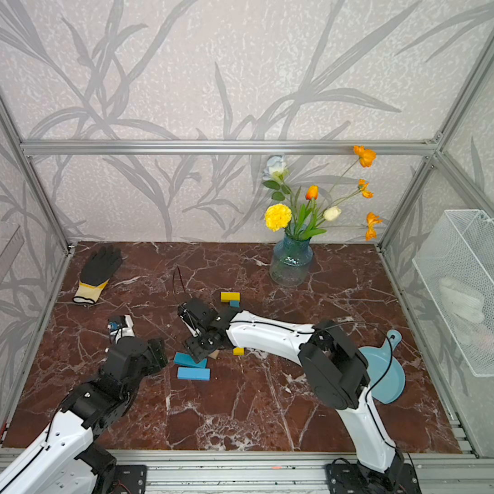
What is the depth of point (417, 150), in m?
0.97
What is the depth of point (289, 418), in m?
0.85
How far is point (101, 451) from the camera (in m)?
0.69
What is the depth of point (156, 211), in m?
1.17
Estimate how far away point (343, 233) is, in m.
1.25
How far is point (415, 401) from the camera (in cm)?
87.5
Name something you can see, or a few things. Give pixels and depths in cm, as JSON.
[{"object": "artificial flower bouquet", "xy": [309, 212], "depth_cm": 98.7}, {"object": "blue glass vase", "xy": [291, 255], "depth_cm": 102.9}, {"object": "aluminium front rail", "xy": [214, 477], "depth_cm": 77.0}, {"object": "white cloth in basket", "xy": [466, 304], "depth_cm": 77.3}, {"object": "black yellow work glove", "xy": [98, 268], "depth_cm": 115.6}]
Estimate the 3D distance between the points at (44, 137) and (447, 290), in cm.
114.0
